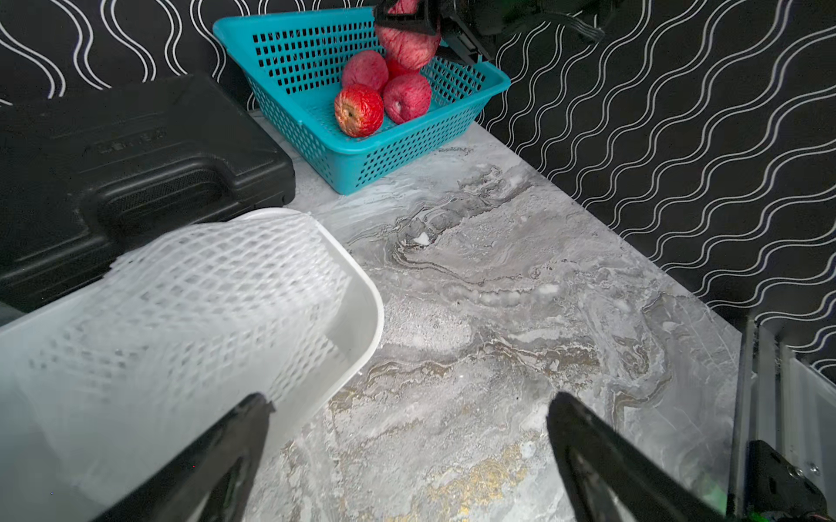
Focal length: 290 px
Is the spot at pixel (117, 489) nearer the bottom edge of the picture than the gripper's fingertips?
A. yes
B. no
A
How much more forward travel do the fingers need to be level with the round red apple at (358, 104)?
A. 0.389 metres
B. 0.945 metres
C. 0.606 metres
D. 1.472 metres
A
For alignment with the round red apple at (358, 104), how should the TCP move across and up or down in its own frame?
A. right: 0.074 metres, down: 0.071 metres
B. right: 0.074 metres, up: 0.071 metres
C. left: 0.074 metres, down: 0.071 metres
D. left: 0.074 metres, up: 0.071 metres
D
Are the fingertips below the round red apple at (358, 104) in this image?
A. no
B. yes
B
